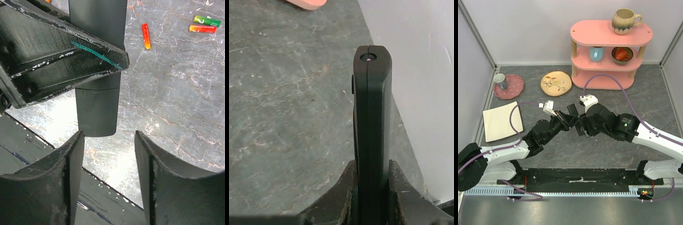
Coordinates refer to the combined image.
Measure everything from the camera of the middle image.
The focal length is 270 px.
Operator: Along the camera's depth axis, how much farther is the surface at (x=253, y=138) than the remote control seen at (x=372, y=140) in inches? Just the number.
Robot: 9.4
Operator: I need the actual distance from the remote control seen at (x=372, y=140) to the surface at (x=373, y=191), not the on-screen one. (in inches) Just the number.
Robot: 1.0
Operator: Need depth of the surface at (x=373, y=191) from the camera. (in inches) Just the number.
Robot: 4.1
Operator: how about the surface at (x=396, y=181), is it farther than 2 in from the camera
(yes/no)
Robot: Yes.
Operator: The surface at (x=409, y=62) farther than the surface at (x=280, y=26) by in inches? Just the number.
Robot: 10.9
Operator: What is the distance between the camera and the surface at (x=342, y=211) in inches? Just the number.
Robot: 3.2
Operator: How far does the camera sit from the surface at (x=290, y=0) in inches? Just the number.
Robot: 18.8
